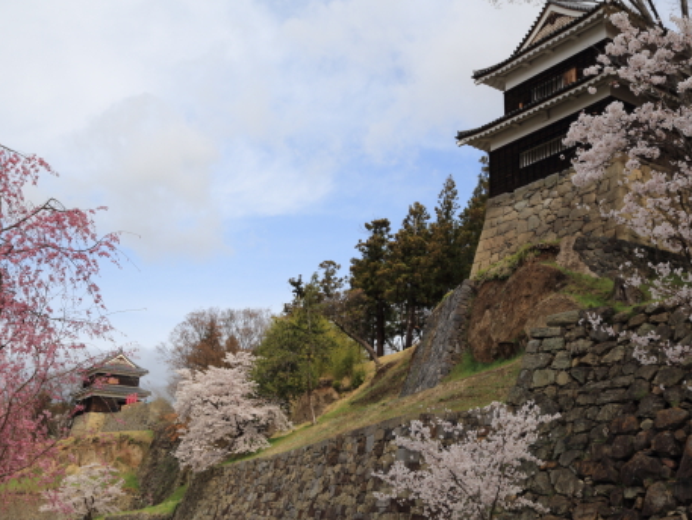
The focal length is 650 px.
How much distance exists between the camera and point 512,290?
21.8 metres

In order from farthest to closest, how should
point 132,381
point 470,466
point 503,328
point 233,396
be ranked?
point 132,381 > point 233,396 > point 503,328 > point 470,466

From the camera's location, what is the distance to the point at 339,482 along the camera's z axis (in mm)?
18891

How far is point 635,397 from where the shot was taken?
37.5 feet

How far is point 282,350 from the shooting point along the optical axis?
36332 mm

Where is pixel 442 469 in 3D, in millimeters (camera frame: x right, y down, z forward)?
(1623, 3504, 10760)

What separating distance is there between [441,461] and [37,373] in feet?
21.9

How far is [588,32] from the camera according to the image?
23.7 meters

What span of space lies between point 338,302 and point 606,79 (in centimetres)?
2318

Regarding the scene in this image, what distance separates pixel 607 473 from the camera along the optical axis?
11.1 m

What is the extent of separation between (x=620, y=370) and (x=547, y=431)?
6.04 ft

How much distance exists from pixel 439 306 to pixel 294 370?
1256cm

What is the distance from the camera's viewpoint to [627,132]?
10729 mm

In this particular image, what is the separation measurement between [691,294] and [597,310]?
300cm

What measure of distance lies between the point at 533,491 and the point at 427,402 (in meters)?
7.24

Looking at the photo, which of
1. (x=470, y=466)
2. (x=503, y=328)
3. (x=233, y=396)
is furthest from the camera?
(x=233, y=396)

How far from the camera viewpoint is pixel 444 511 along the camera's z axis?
11067 mm

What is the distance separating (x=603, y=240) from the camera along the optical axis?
69.6ft

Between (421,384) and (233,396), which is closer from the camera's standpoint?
(421,384)

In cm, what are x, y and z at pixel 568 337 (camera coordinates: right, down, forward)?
(456, 159, 1329)

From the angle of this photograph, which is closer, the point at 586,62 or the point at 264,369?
the point at 586,62

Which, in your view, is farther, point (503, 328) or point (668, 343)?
point (503, 328)

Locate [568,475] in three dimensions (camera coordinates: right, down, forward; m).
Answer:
(4.05, 3.92, 11.75)
